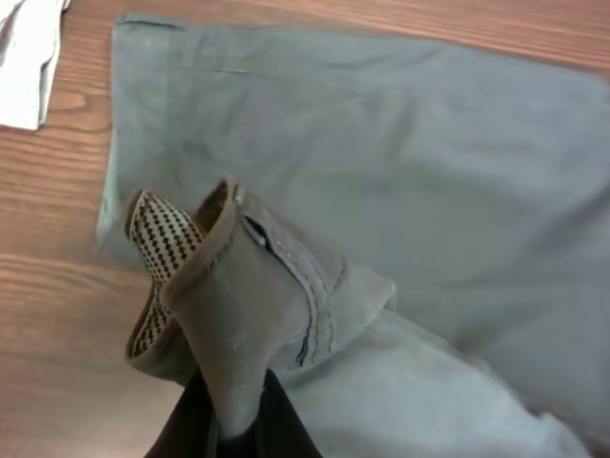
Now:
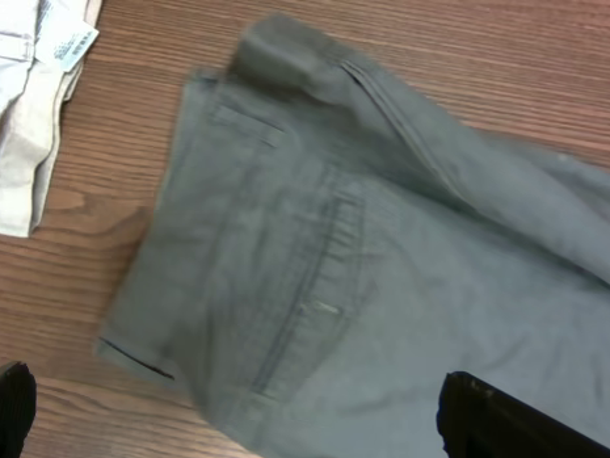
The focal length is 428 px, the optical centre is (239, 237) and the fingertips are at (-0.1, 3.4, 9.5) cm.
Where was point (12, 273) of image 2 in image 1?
[21, 167]
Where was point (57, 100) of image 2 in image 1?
[57, 7]
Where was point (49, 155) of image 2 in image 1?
[51, 58]
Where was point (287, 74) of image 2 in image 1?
out of view
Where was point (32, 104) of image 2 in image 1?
[34, 9]
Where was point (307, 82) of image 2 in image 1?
out of view
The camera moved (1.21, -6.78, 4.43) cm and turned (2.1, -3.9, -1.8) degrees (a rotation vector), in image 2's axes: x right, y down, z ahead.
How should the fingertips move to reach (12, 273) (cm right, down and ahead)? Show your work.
In image 1: (21, 167)
Lens distortion: small
Corrected for the turn = (21, 167) rotated by (-2.1, 3.9, 1.8) degrees = (60, 179)
Shift in y = 179 - 273 = -94 px
Pixels from centre = 179 - 237 = -58 px
Depth = (focal length * move down - pixels from centre * move ahead) / shift = (428 * (-6.78) - (-58) * 4.43) / (-94) = (-2901.84 - (-256.94)) / (-94) = -2644.9 / (-94) = 28.1 cm
Right of the camera = (x - centre x) * depth / focal length = (12 - 239) * 28.1 / 428 = -14.9 cm
Down from the camera = (y - centre y) * depth / focal length = (273 - 237) * 28.1 / 428 = 2.4 cm
Offset = (right, down, depth) - fingertips = (-14.9, 2.4, 28.1) - (-0.1, 3.4, 9.5) = (-14.8, -1.0, 18.6) cm
Is that point where the fingertips would close? no
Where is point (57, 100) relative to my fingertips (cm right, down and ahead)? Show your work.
In image 1: (57, 7)
Lens distortion: small
Corrected for the turn = (57, 7) rotated by (-2.1, 3.9, 1.8) degrees = (100, 27)
Shift in y = 27 - 100 = -73 px
Pixels from centre = 27 - 237 = -210 px
Depth = (focal length * move down - pixels from centre * move ahead) / shift = (428 * (-6.78) - (-210) * 4.43) / (-73) = (-2901.84 - (-930.3)) / (-73) = -1971.54 / (-73) = 27.0 cm
Right of the camera = (x - centre x) * depth / focal length = (57 - 239) * 27.0 / 428 = -11.5 cm
Down from the camera = (y - centre y) * depth / focal length = (100 - 237) * 27.0 / 428 = -8.6 cm
Offset = (right, down, depth) - fingertips = (-11.5, -8.6, 27.0) - (-0.1, 3.4, 9.5) = (-11.4, -12.0, 17.5) cm
Is that point where the fingertips would close? no
